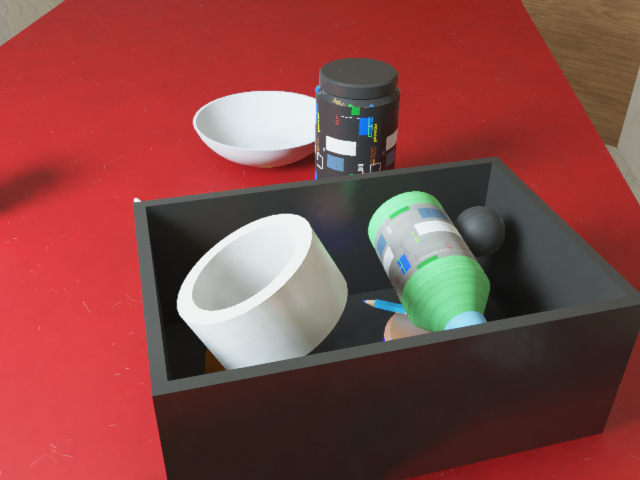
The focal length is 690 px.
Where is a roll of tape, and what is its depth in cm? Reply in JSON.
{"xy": [274, 310], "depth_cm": 39.4}
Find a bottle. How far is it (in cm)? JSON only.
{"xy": [429, 263], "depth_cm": 47.7}
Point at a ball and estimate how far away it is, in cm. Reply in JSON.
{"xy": [481, 230], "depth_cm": 52.3}
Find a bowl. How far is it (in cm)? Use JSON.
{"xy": [259, 127], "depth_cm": 88.4}
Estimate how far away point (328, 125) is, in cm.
66.5
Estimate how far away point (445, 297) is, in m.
0.466
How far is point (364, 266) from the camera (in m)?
0.599
